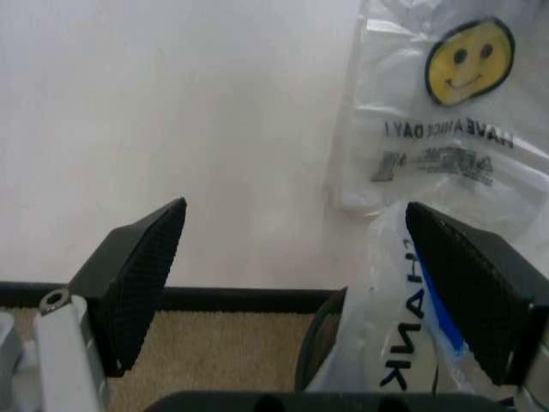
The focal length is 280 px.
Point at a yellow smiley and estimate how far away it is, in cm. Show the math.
Position in the image: (469, 62)
Edges: (425, 78), (513, 43)
Apparent span = sqrt((513 - 425)^2 + (78 - 43)^2) = 95 px
Physical span: about 11.7 cm
Distance = focal length * physical span / apparent span = 280 * 11.7 / 95 = 34.5 cm
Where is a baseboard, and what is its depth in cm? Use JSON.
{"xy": [15, 293], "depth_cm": 58.9}
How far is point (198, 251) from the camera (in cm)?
53.2
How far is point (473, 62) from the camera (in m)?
0.355
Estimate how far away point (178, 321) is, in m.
0.561
